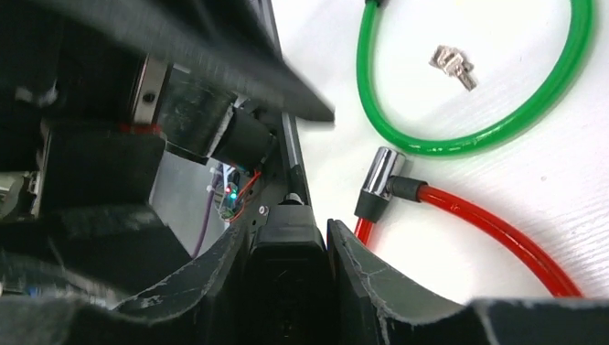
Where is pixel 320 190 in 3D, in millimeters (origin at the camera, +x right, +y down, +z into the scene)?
(16, 18, 389)

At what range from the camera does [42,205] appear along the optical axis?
0.526ft

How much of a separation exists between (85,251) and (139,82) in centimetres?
7.3

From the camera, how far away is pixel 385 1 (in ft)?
1.358

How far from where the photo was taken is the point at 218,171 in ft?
1.723

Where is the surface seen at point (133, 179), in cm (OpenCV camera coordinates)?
(-8.0, 0.3, 18.3)

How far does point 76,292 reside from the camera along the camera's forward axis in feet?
0.471

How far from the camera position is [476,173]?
0.283 metres

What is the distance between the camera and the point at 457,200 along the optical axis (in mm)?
271

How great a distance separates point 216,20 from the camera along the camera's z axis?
140 mm

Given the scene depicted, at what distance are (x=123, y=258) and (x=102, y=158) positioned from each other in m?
0.044

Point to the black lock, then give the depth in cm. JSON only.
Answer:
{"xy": [286, 318], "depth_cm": 10.4}

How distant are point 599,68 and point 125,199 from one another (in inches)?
11.32

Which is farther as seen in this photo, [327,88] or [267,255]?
[327,88]

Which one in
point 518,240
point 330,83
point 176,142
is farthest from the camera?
point 330,83

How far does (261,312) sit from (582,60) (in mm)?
266

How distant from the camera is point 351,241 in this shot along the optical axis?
0.386 feet

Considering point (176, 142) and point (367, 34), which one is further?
point (367, 34)
